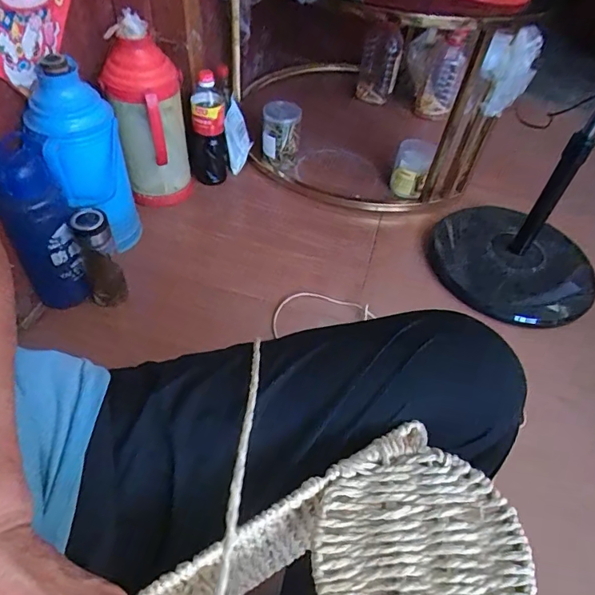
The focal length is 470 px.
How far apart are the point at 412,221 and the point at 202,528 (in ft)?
3.327

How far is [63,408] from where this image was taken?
0.313m

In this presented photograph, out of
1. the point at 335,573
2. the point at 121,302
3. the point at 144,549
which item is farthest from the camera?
the point at 121,302

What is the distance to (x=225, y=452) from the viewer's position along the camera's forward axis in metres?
0.308

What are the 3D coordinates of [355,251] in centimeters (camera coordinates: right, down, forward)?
(13.4, -10.6, 108.4)

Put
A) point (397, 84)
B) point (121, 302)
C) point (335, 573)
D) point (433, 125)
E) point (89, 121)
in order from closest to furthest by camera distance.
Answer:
point (335, 573) → point (89, 121) → point (121, 302) → point (433, 125) → point (397, 84)

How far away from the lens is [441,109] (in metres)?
1.530

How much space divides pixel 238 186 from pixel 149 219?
239 millimetres

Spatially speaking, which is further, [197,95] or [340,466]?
[197,95]

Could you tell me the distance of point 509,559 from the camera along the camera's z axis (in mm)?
247

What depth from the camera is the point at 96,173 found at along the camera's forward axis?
0.843 metres

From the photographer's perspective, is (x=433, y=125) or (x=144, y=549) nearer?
(x=144, y=549)

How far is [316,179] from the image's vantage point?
4.135 feet

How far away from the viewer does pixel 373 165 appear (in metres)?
1.245

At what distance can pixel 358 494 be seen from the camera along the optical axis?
0.275 meters

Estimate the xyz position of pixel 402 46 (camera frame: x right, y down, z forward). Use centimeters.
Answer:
(33.3, -79.3, 148.6)

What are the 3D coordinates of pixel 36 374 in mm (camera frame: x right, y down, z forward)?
(-184, 54, 331)

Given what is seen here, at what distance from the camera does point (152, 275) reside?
100.3cm

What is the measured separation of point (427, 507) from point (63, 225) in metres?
0.728

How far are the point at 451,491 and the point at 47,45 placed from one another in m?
0.944

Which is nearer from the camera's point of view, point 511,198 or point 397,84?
point 511,198

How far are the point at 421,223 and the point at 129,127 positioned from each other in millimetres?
708

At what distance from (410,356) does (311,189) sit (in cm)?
90.1
